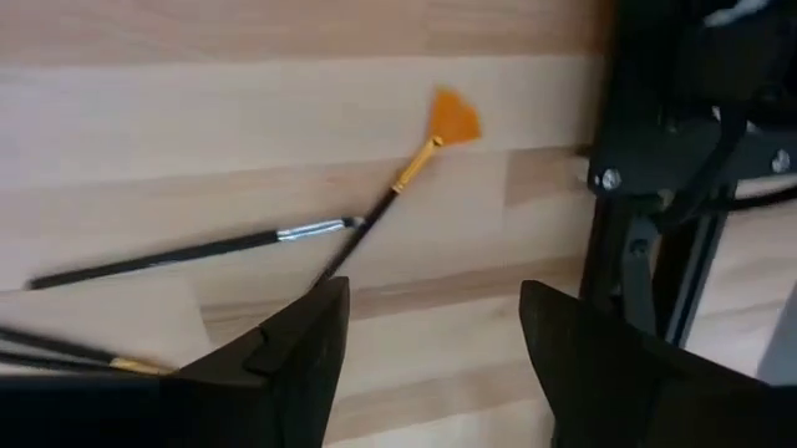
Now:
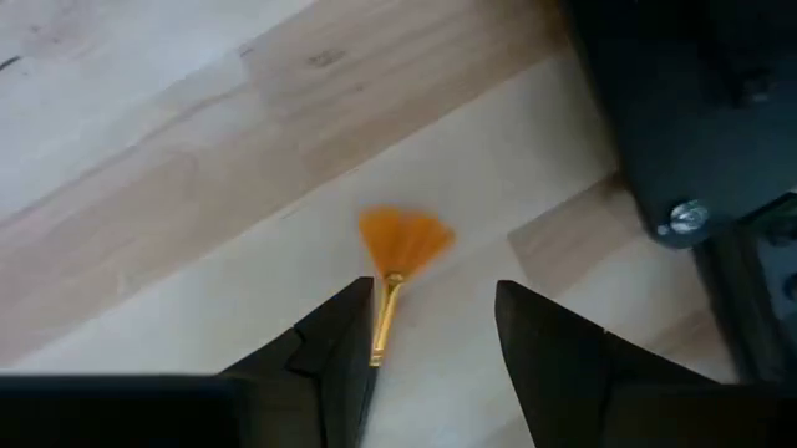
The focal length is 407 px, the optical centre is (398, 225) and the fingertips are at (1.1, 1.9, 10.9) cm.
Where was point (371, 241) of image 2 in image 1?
[434, 108]
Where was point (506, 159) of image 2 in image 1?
[531, 103]
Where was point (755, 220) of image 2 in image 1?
[636, 202]
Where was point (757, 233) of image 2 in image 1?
[634, 209]
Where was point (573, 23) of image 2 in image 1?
[617, 41]
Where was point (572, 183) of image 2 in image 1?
[557, 138]
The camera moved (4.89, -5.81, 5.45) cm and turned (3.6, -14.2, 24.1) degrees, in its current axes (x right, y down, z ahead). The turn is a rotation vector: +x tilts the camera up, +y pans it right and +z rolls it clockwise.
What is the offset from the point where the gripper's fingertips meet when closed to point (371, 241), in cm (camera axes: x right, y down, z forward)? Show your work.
In image 1: (434, 108)
Lens distortion: small
With the camera's turn undone = (434, 108) rotated by (-3.6, 14.2, -24.1) degrees = (487, 105)
Parallax in y = 105 - 241 = -136 px
Pixels from centre = 105 - 225 = -120 px
Depth = (focal length · move down - pixels from centre · move ahead) / parallax = (407 · (-5.81) - (-120) · 5.45) / (-136) = (-2364.67 - (-654)) / (-136) = -1710.67 / (-136) = 12.6 cm
Right of the camera = (x - centre x) · depth / focal length = (371 - 398) · 12.6 / 407 = -0.8 cm
Down from the camera = (y - centre y) · depth / focal length = (241 - 225) · 12.6 / 407 = 0.5 cm
From the fingertips = (right, down, depth) - fingertips = (-0.8, 0.5, 12.6) - (1.1, 1.9, 10.9) = (-1.9, -1.4, 1.7) cm
If I closed now, would that point be between the fingertips? no
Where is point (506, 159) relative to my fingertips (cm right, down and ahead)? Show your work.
In image 1: (531, 103)
Lens distortion: small
With the camera's turn undone = (531, 103) rotated by (-3.6, 14.2, -24.1) degrees = (583, 50)
Parallax in y = 50 - 159 = -109 px
Pixels from centre = 50 - 225 = -175 px
Depth = (focal length · move down - pixels from centre · move ahead) / parallax = (407 · (-5.81) - (-175) · 5.45) / (-109) = (-2364.67 - (-953.75)) / (-109) = -1410.92 / (-109) = 12.9 cm
Right of the camera = (x - centre x) · depth / focal length = (506 - 398) · 12.9 / 407 = 3.4 cm
Down from the camera = (y - centre y) · depth / focal length = (159 - 225) · 12.9 / 407 = -2.1 cm
From the fingertips = (right, down, depth) - fingertips = (3.4, -2.1, 12.9) - (1.1, 1.9, 10.9) = (2.3, -4.0, 2.0) cm
If I closed now, would that point be between the fingertips? no
